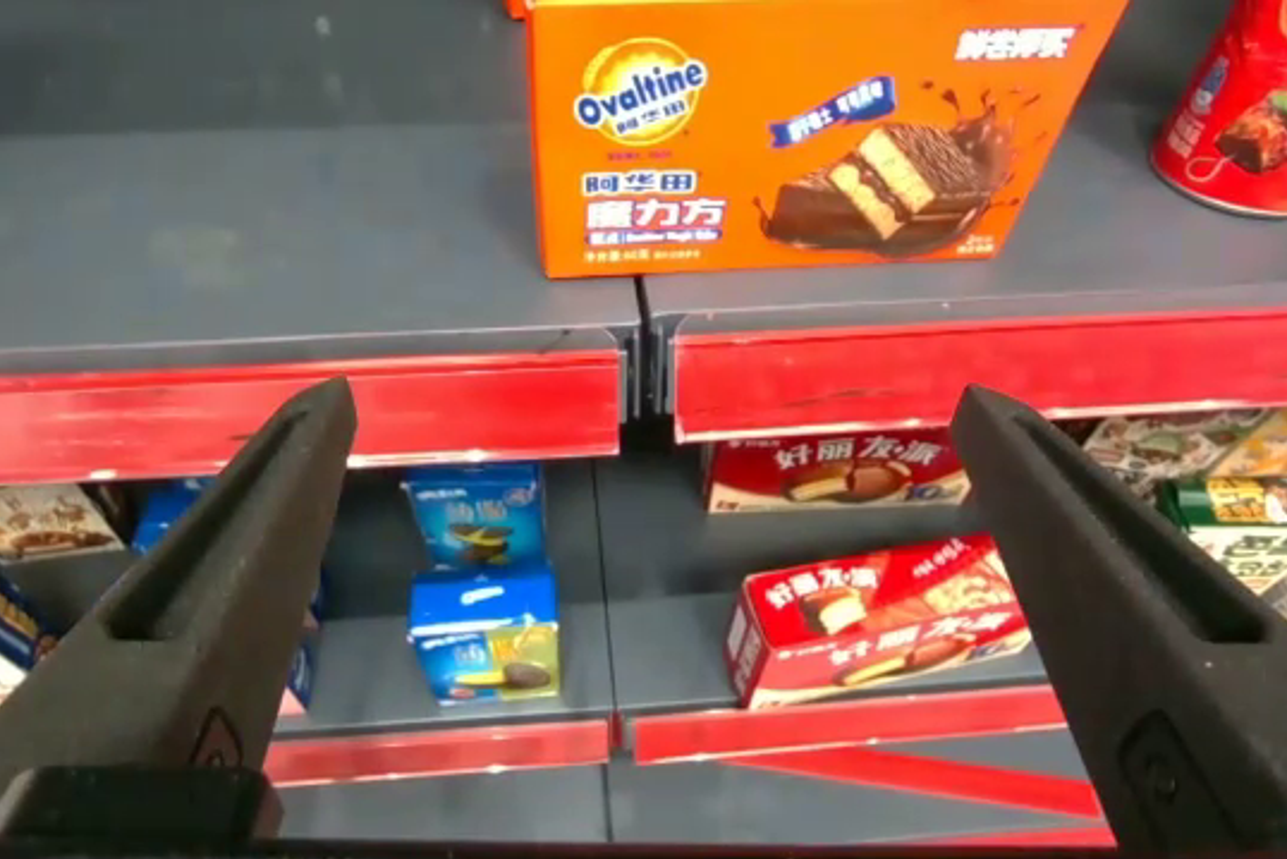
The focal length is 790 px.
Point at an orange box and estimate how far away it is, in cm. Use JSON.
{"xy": [824, 96], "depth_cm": 25.2}
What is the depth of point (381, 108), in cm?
37.7
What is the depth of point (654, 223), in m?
0.291
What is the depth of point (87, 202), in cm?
32.3
